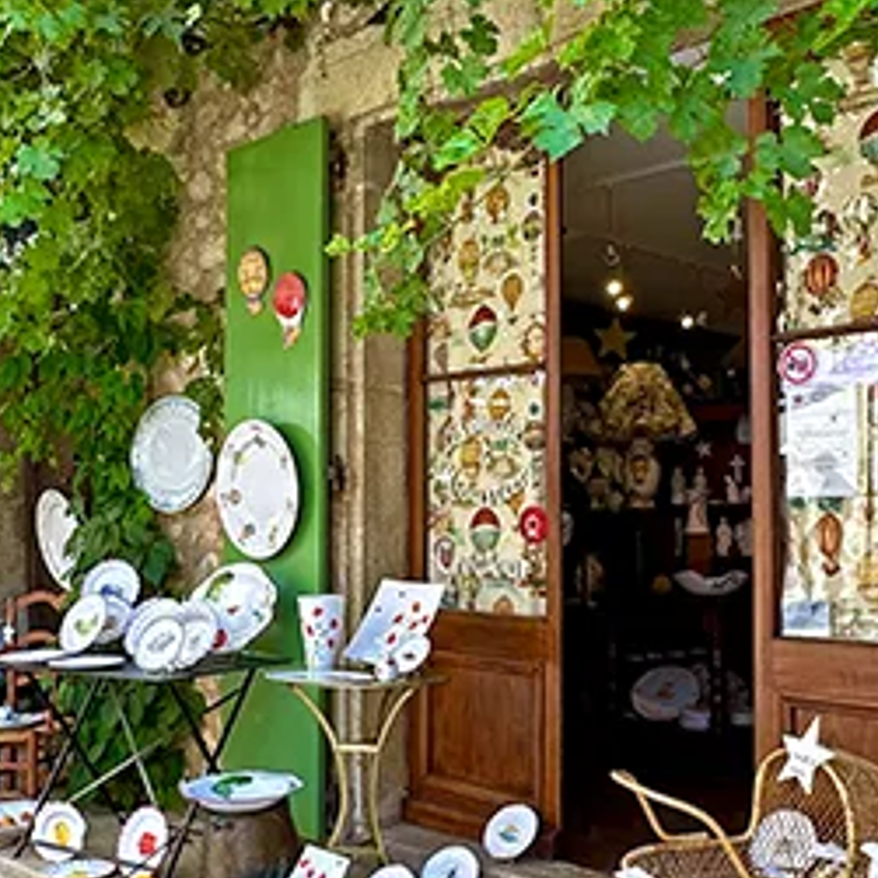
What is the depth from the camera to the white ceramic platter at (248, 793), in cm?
367.6
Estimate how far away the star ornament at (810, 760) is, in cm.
244.9
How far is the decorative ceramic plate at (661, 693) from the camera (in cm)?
585.5
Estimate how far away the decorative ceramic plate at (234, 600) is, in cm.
430.1
